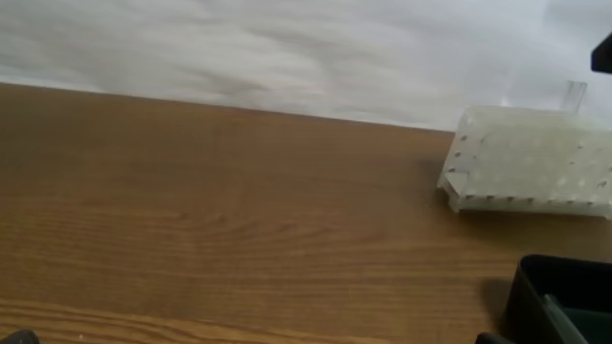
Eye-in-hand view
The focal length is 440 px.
**I'd like the distance from the camera to point (396, 273). I need it in inches. Reply in plain English.**
Roughly 14.4 inches.

**The white backdrop at (233, 22) — depth, in inches? Reply in plain English.**
About 22.0 inches from the camera.

**What's the spatial distance between the white backdrop at (233, 22) and point (4, 294), in inches? Reply in plain English.**
~16.2 inches

**Next: point (233, 292) or point (74, 147), which is closer to the camera? Reply in plain English.**
Point (233, 292), by the look of it.

**Estimate the distance that separates point (233, 292) and point (74, 147). I need it in inches. Reply in plain English.**
10.8 inches

